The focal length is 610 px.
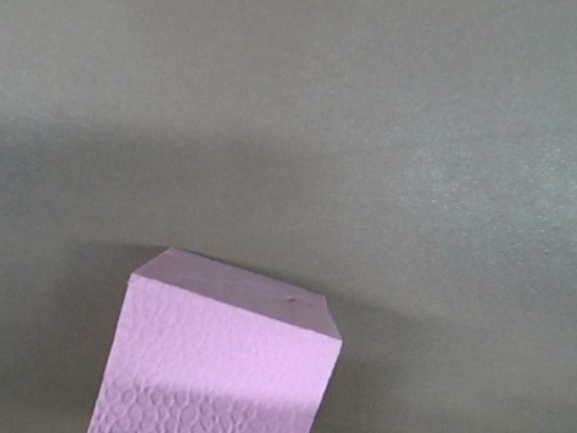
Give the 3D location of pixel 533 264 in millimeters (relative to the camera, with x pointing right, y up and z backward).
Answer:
(88, -18, -223)

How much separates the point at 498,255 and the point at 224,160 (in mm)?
104

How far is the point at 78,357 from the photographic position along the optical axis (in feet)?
0.742

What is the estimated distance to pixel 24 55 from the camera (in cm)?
21.8

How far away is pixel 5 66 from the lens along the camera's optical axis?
0.218 meters

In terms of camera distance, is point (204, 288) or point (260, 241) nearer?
point (204, 288)

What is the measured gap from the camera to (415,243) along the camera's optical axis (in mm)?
222

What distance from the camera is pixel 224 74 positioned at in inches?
8.59

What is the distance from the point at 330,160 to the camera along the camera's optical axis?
22.0 centimetres

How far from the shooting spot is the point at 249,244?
0.223 meters

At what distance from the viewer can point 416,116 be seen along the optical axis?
0.219 m

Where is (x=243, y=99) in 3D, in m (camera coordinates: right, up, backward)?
(-0.017, 0.042, -0.219)

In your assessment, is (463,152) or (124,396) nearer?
(124,396)

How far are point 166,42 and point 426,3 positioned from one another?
0.301 ft

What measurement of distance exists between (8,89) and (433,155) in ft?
0.515

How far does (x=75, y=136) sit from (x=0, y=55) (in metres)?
0.041

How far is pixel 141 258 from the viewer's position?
22.3 centimetres

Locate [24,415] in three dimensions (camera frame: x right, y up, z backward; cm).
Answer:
(-10.5, -7.9, -22.8)

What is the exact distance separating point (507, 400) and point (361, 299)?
0.217 feet

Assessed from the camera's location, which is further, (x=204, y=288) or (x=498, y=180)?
(x=498, y=180)

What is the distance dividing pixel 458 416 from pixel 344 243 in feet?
0.257
